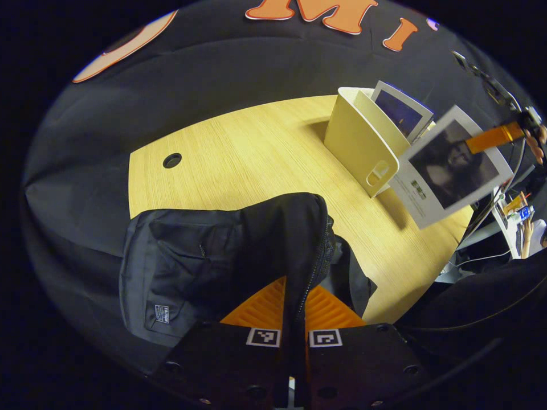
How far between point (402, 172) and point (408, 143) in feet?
0.262

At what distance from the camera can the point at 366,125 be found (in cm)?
29.1

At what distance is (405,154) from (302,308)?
0.344 metres

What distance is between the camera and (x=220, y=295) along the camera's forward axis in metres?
0.255

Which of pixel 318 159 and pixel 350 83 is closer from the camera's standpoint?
pixel 318 159

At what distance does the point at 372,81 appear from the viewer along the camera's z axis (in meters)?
0.523

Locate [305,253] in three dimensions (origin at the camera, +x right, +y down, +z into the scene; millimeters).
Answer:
(25, 43, 135)

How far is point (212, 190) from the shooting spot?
1.253 feet

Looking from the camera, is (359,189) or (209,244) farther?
(359,189)

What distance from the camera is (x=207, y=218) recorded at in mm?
303

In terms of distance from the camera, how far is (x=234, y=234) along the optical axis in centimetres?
29.6

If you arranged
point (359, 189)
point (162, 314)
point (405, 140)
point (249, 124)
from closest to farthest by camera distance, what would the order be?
point (162, 314) → point (405, 140) → point (359, 189) → point (249, 124)

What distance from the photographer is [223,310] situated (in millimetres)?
244

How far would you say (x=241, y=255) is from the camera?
28.2 centimetres

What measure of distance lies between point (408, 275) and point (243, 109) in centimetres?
70.8

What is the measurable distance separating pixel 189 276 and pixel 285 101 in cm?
65.5

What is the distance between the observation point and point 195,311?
235 mm

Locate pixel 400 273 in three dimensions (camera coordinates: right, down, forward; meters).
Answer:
(0.273, 0.170, 0.300)

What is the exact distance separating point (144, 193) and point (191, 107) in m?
0.296

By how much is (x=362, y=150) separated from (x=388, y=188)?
148 mm

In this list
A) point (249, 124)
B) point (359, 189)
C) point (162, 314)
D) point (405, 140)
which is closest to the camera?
point (162, 314)

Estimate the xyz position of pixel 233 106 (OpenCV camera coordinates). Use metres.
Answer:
(-0.133, -0.350, 0.490)

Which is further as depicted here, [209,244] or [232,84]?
[232,84]
